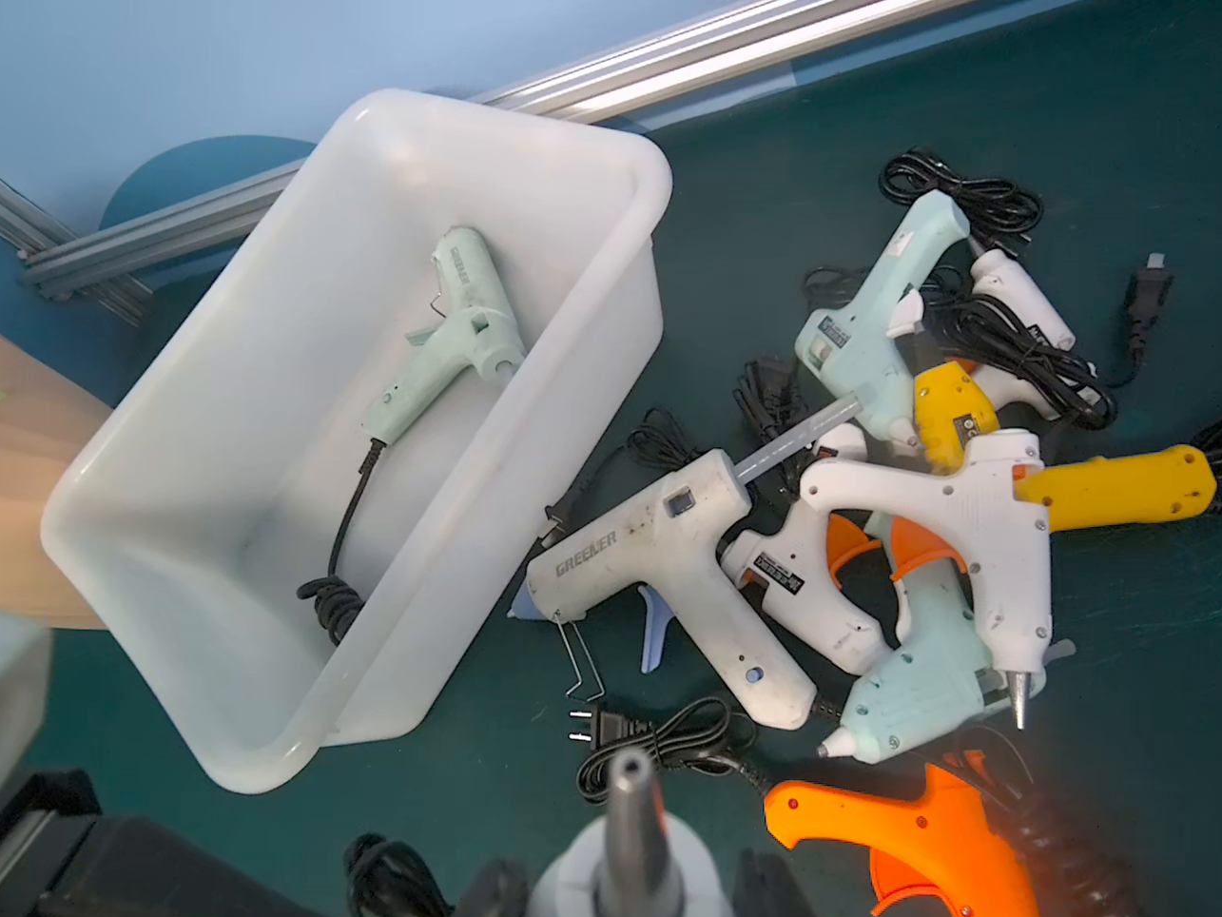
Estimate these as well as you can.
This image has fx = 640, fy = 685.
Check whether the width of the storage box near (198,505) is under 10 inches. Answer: no
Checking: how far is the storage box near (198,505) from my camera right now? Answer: 19.8 inches
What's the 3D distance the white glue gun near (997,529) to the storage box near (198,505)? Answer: 21.5 inches
